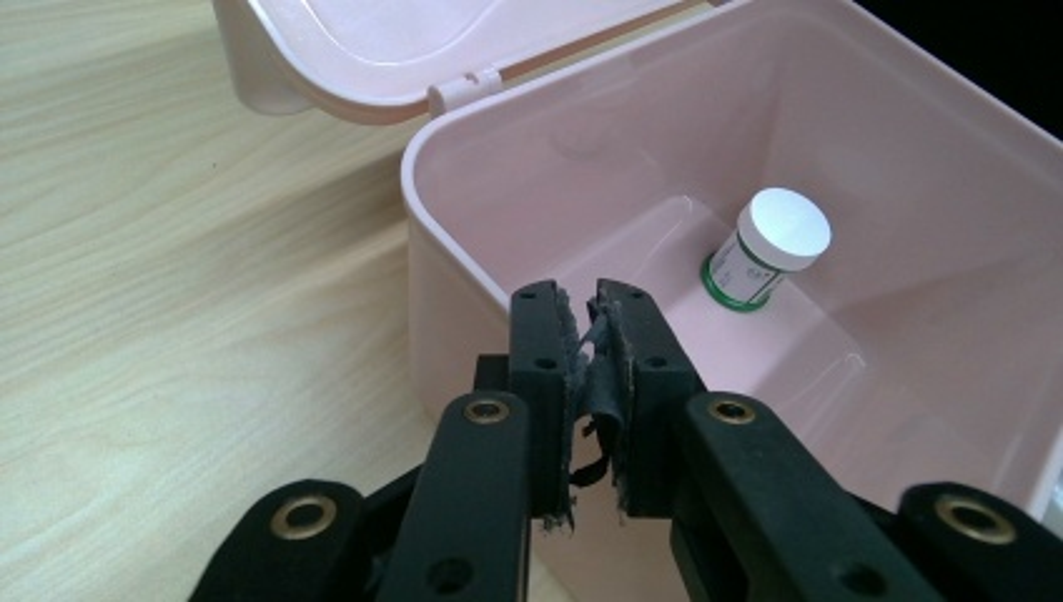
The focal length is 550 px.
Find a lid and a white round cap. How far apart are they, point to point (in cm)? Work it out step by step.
Lid: pixel (289, 31), depth: about 16.8 cm
White round cap: pixel (783, 227), depth: about 24.8 cm
Offset in the image plane: about 19.7 cm
Depth offset = 24.8 - 16.8 = 8.0 cm
Total distance = sqrt(offset in the image plane^2 + depth offset^2) = sqrt(19.7^2 + 8.0^2) = 21.3 cm
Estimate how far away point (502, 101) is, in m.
0.150
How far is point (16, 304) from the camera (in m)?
0.218
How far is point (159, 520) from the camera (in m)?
0.190
